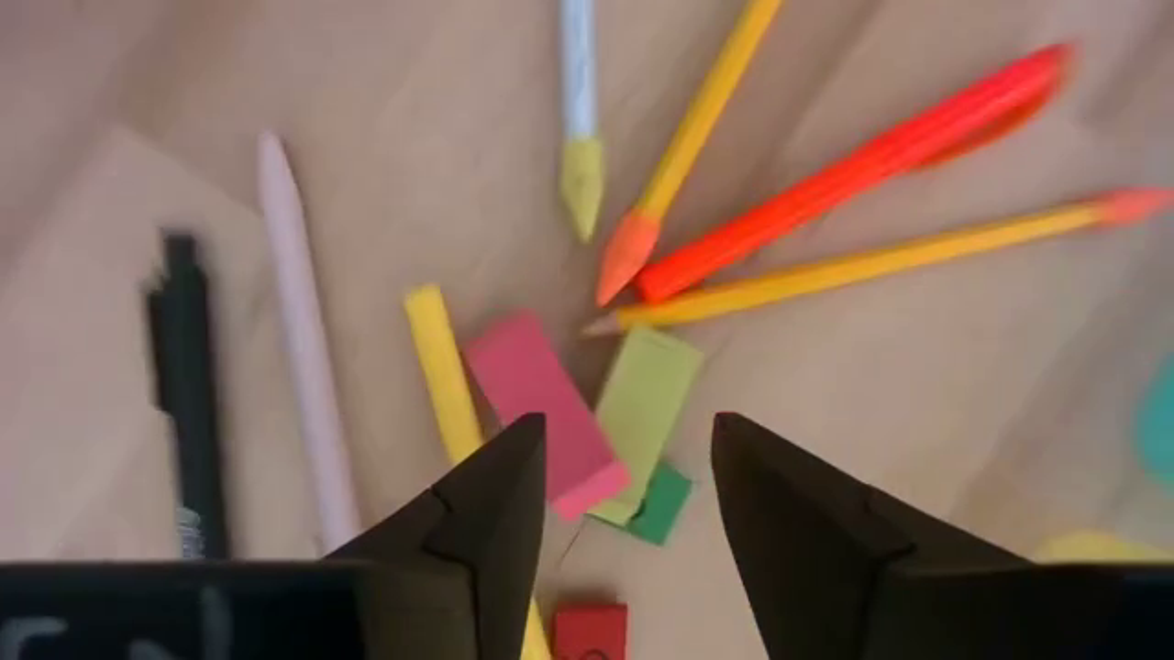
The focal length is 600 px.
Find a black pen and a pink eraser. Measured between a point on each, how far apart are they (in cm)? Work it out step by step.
Black pen: pixel (177, 299), depth ≈ 13.2 cm
Pink eraser: pixel (516, 367), depth ≈ 14.3 cm
Gap across the image ≈ 7.6 cm
Depth gap = 14.3 - 13.2 = 1.1 cm
Total distance = √(gap across the image² + depth gap²) = √(7.6² + 1.1²) = 7.7 cm
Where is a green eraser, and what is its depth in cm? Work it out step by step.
Pixel: (670, 486)
Edges: (643, 537), (677, 472)
Size in pixels = √((677 - 643)² + (537 - 472)²) = 73 px
True size ≈ 2.0 cm
Distance from the camera = focal length · true size / size in pixels = 600 · 2.0 / 73 = 16.4 cm
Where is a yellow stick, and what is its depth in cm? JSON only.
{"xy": [426, 310], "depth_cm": 14.0}
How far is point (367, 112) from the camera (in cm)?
13.7
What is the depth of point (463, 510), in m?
0.07
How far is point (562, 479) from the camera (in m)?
0.14
